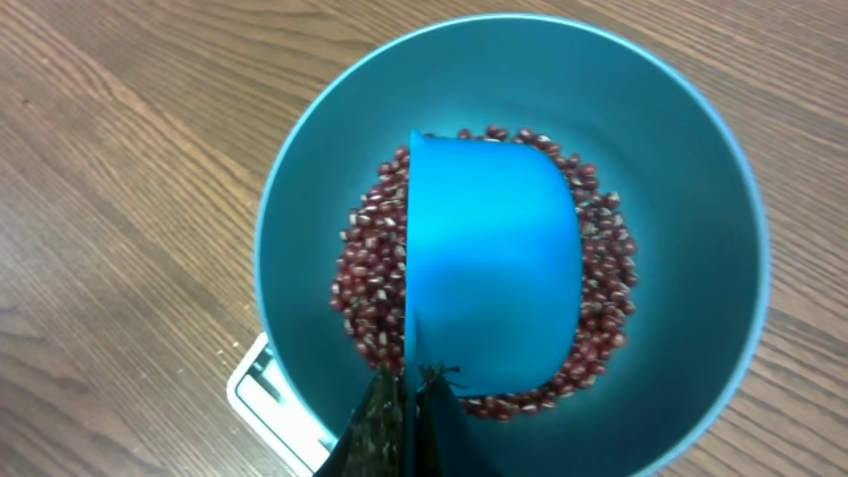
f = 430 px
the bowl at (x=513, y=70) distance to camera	7 in
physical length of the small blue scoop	3 in
